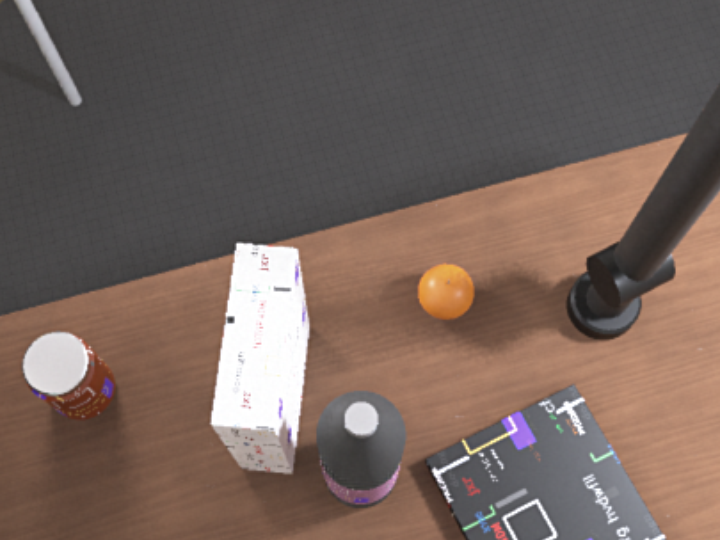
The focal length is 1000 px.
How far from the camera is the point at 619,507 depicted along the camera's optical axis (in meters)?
1.16

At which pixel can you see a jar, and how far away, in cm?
(68, 375), 110.4 cm

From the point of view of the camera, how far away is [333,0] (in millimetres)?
2337

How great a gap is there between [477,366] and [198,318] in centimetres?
35.5

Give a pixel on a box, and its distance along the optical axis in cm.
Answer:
(262,359), 96.4 cm

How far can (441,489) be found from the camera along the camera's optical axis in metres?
1.17

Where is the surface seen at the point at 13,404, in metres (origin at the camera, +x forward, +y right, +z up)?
(1.222, -0.427, -0.165)

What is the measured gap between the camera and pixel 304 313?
1.17m

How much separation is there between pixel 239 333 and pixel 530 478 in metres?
0.42

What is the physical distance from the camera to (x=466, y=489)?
116.8 cm

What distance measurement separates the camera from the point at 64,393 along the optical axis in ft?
3.61

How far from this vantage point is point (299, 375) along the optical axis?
46.10 inches

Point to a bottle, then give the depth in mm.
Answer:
(360, 448), 930 mm

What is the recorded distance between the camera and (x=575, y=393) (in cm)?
120.7

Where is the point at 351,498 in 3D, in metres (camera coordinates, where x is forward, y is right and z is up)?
(1.102, -0.010, -0.252)

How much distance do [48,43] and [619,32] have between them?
1259 mm

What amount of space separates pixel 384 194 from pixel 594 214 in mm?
898
